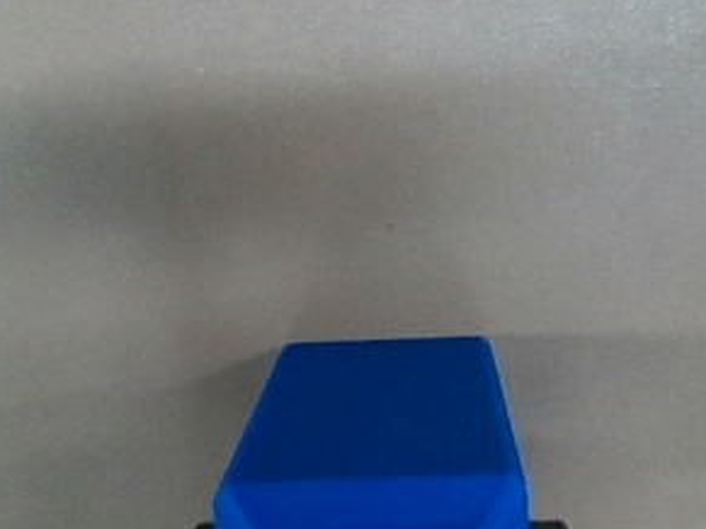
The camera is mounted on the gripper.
How far does the spot at (445, 248) lie from the point of view of this shot (metres)? Answer: Roughly 0.199 metres
Find the distance between the spot at (564, 175) and the camera. [metres] Answer: Roughly 0.194 metres
How far does the camera sit from the spot at (568, 280) (metres)? Answer: Roughly 0.199 metres
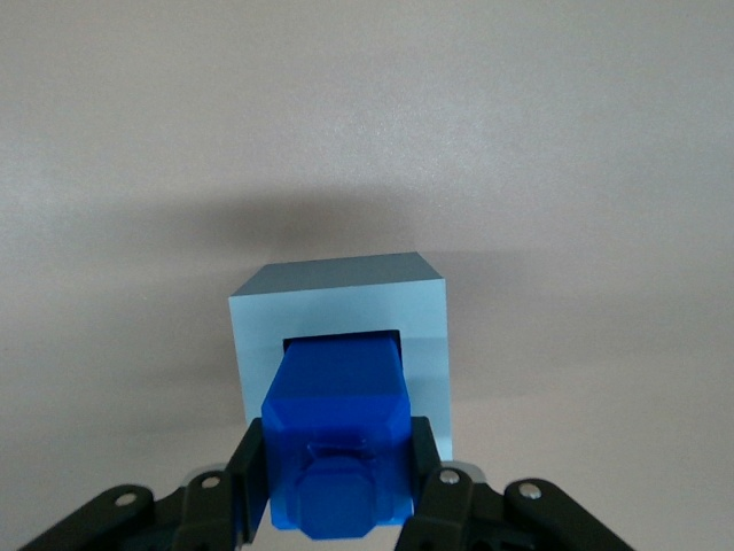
How far does the spot at (596, 56) lie from the point of view of this shot (metres)? Answer: Roughly 0.248 metres
Find the distance between the spot at (17, 229) and the camera. [metres] Answer: Roughly 0.251 metres
How far does the camera sit from the spot at (340, 342) (metres)? Answer: Roughly 0.191 metres
